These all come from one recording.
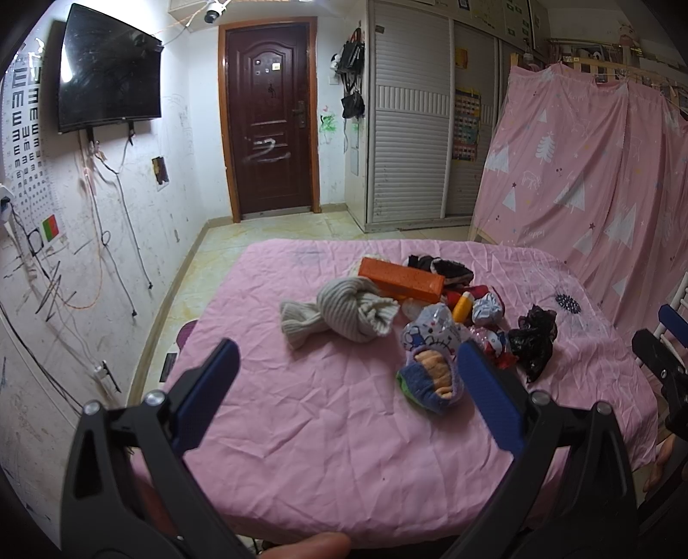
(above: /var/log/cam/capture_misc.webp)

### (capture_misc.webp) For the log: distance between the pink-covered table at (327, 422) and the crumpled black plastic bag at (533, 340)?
206 mm

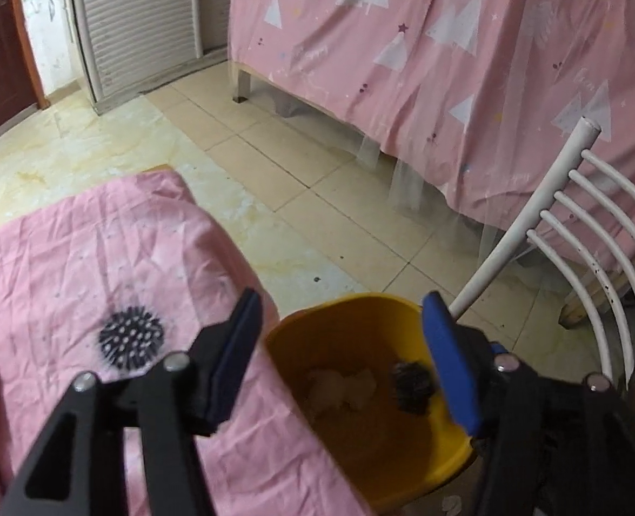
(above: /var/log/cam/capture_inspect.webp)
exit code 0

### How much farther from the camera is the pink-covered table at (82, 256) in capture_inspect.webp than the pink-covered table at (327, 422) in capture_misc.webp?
47 mm

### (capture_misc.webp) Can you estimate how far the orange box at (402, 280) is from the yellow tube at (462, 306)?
69 mm

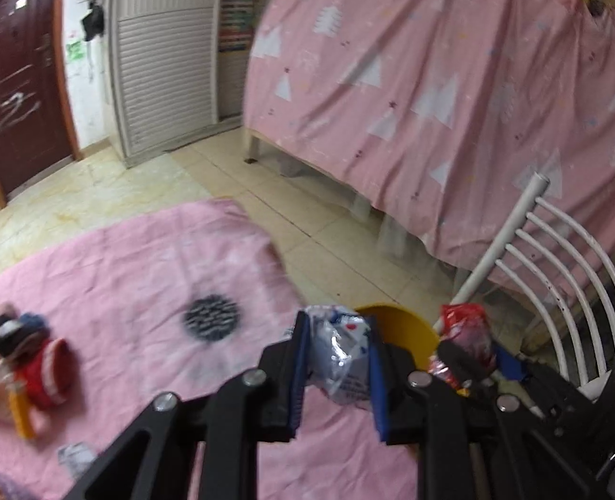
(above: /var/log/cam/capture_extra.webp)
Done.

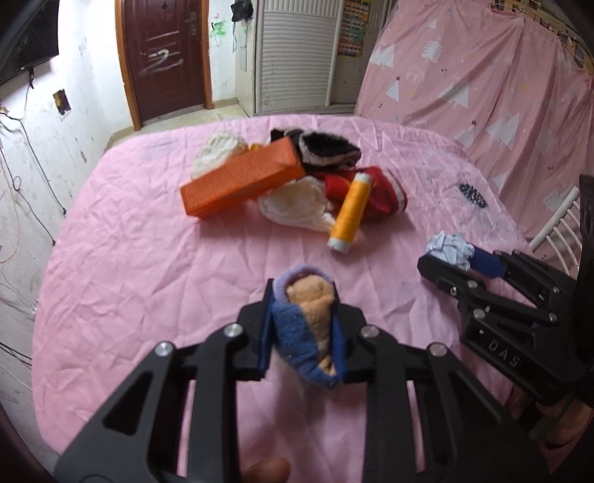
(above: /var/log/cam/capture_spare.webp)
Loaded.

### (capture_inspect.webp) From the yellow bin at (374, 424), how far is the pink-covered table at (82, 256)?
431 mm

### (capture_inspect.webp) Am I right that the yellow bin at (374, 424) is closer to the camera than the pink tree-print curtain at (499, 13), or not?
Yep

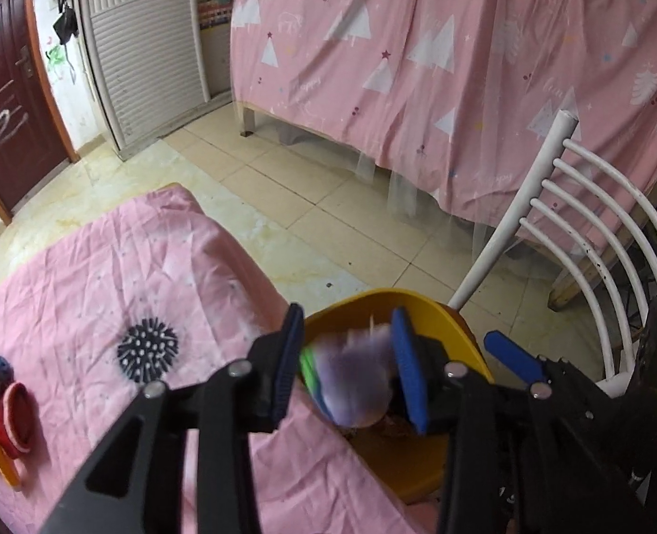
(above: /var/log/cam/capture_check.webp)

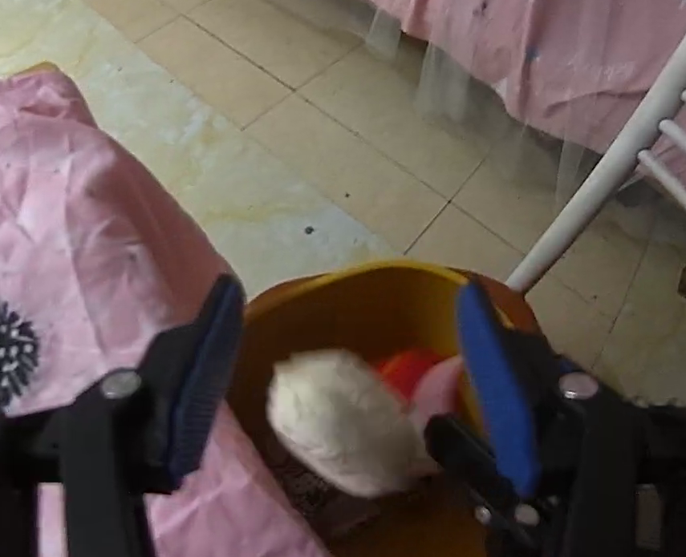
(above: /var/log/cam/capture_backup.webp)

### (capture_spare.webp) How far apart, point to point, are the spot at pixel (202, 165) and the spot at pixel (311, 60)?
2039 mm

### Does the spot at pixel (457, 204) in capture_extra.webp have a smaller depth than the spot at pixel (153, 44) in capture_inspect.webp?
Yep

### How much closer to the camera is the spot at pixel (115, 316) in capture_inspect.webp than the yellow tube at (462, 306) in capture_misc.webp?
41 mm

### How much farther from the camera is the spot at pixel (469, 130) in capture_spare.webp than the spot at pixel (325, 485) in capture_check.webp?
803 mm

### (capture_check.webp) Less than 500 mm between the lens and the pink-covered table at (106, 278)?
Yep

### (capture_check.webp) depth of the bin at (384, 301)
340 mm

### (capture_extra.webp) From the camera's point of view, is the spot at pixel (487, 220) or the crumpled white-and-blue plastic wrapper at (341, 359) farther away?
The spot at pixel (487, 220)

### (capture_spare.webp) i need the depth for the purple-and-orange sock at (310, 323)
84 mm

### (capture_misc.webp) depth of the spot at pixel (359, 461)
154 mm

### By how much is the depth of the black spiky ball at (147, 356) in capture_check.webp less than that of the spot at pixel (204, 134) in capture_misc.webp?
1768 mm

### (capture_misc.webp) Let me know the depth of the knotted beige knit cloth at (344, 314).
238 mm

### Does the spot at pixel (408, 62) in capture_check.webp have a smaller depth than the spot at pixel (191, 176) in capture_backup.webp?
Yep

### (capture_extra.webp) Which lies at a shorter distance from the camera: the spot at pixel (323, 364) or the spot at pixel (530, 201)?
The spot at pixel (323, 364)

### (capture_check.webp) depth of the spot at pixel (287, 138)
1557 mm

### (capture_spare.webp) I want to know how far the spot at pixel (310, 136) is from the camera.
177 mm

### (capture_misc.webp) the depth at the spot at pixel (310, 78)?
1921 mm

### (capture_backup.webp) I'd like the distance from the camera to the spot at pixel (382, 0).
1024 mm

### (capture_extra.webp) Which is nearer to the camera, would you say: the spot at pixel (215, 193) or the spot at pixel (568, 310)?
The spot at pixel (568, 310)

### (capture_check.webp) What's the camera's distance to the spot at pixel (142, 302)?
187 mm

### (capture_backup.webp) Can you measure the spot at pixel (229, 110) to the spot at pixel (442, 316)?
1006 mm

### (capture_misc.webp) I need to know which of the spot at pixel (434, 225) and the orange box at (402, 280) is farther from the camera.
The spot at pixel (434, 225)

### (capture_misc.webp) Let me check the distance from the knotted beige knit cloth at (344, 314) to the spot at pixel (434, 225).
2307 mm

